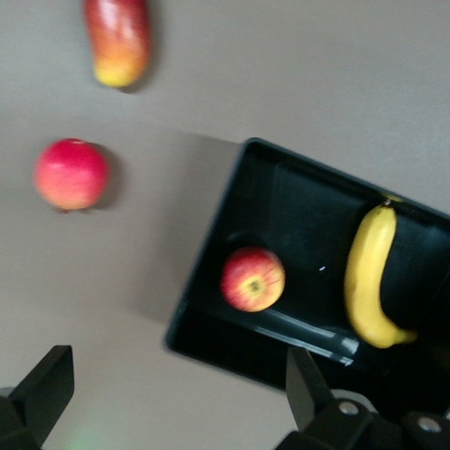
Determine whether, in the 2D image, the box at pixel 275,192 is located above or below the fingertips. above
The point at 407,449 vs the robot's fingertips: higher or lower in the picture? lower
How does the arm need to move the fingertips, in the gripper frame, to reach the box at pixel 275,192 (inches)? 3.9 inches to the right, 3.2 inches up, 11.3 inches forward
